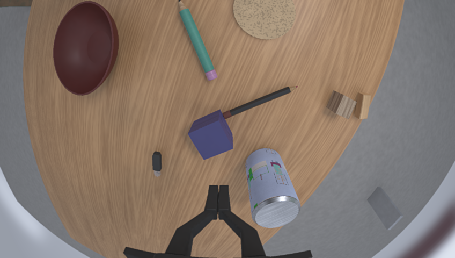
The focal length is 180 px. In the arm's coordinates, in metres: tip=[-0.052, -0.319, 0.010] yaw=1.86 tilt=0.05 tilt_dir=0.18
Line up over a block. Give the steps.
Block: at (211, 135)
Where the gripper would land: (222, 137)
Gap right in the picture ≈ -0.015 m
Gap up in the picture ≈ 0.002 m
Picture right, in the arm's axes = (cos(yaw), sin(yaw)) = (cos(1.86), sin(1.86)) = (-0.285, 0.958)
Picture up, in the arm's axes = (-sin(yaw), cos(yaw)) = (-0.958, -0.285)
Move = gap right × picture right + gap up × picture up = -0.015 × (-0.285, 0.958) + 0.002 × (-0.958, -0.285) = (0.002, -0.015) m
New position = tip + move = (-0.052, -0.319) + (0.002, -0.015) = (-0.050, -0.334) m
Distance to move = √(0.002² + (-0.015)²) = 0.015 m
Already lined up (within 0.02 m)? 0.015 < 0.02, so yes
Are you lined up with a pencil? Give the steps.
Pencil: at (258, 101)
Where the gripper would land: (222, 137)
Gap right in the picture ≈ 0.052 m
Gap up in the picture ≈ 0.039 m
Picture right, in the arm's axes = (cos(yaw), sin(yaw)) = (cos(1.86), sin(1.86)) = (-0.285, 0.958)
Picture up, in the arm's axes = (-sin(yaw), cos(yaw)) = (-0.958, -0.285)
Move = gap right × picture right + gap up × picture up = 0.052 × (-0.285, 0.958) + 0.039 × (-0.958, -0.285) = (-0.052, 0.039) m
New position = tip + move = (-0.052, -0.319) + (-0.052, 0.039) = (-0.104, -0.280) m
Distance to move = √((-0.052)² + 0.039²) = 0.065 m
Lined up (within 0.02 m)? 0.065 ≥ 0.02, so no
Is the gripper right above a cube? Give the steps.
Cube: at (341, 105)
Where the gripper would land: (222, 137)
Gap right in the picture ≈ 0.184 m
Gap up in the picture ≈ 0.042 m
Picture right, in the arm's axes = (cos(yaw), sin(yaw)) = (cos(1.86), sin(1.86)) = (-0.285, 0.958)
Picture up, in the arm's axes = (-sin(yaw), cos(yaw)) = (-0.958, -0.285)
Move = gap right × picture right + gap up × picture up = 0.184 × (-0.285, 0.958) + 0.042 × (-0.958, -0.285) = (-0.093, 0.164) m
New position = tip + move = (-0.052, -0.319) + (-0.093, 0.164) = (-0.145, -0.155) m
Distance to move = √((-0.093)² + 0.164²) = 0.189 m
Lined up (within 0.02 m)? 0.189 ≥ 0.02, so no
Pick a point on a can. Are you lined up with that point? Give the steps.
Can: at (270, 190)
Where the gripper would land: (222, 137)
Gap right in the picture ≈ 0.059 m
Gap up in the picture ≈ -0.046 m
Picture right, in the arm's axes = (cos(yaw), sin(yaw)) = (cos(1.86), sin(1.86)) = (-0.285, 0.958)
Picture up, in the arm's axes = (-sin(yaw), cos(yaw)) = (-0.958, -0.285)
Move = gap right × picture right + gap up × picture up = 0.059 × (-0.285, 0.958) + (-0.046) × (-0.958, -0.285) = (0.027, 0.070) m
New position = tip + move = (-0.052, -0.319) + (0.027, 0.070) = (-0.025, -0.249) m
Distance to move = √(0.027² + 0.070²) = 0.075 m
Lined up (within 0.02 m)? 0.075 ≥ 0.02, so no
